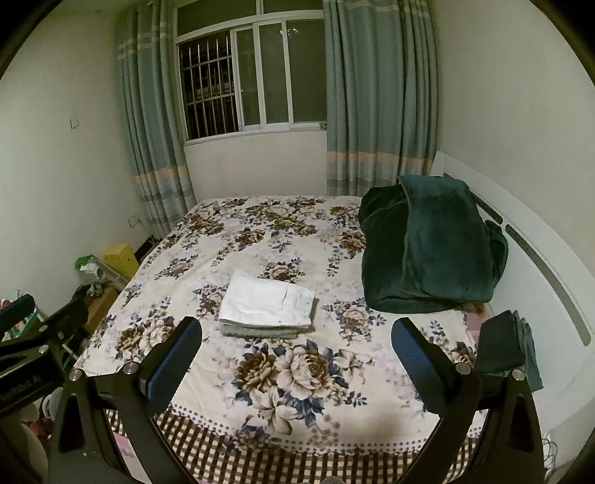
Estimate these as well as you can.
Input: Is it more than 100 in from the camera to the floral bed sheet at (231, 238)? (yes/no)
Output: no
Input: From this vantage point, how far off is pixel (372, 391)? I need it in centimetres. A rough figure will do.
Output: 56 cm or so.
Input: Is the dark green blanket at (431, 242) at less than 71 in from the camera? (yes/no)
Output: yes
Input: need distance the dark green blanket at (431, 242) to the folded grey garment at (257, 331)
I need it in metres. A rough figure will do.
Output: 0.70 m
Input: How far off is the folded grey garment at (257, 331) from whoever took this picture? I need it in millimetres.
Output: Maybe 735 mm.
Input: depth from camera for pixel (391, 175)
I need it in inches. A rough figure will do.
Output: I'd estimate 64 in.
